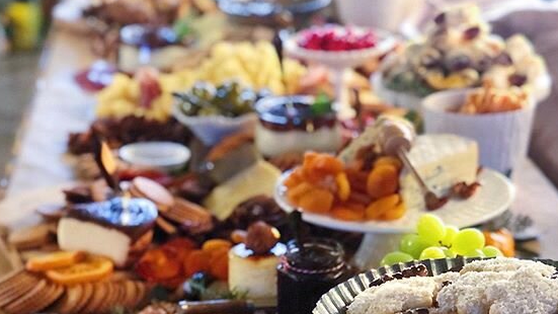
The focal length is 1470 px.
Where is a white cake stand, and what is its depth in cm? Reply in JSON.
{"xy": [394, 229], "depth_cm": 139.4}
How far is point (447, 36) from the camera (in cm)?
178.9
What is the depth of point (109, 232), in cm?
150.4
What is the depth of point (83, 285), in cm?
145.4
